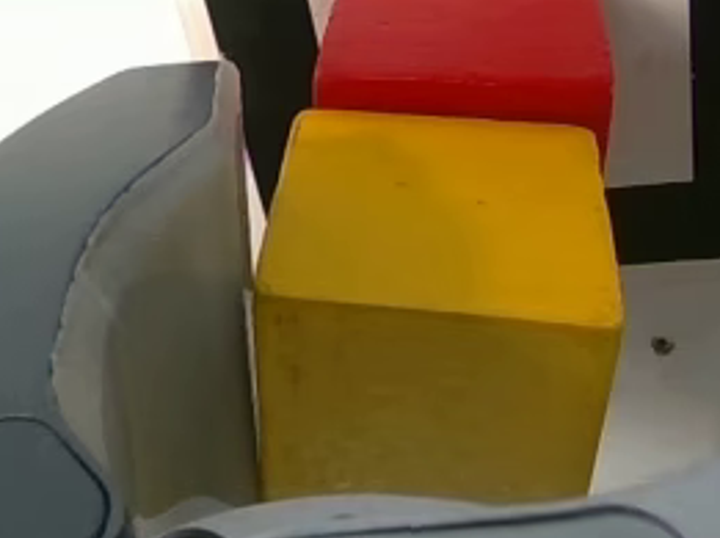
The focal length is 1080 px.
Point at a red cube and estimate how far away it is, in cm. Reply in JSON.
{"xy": [489, 40], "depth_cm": 15.3}
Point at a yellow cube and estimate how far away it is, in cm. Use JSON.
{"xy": [440, 282], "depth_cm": 11.9}
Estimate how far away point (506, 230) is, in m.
0.125
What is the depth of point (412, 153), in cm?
13.9
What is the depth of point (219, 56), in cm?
19.5
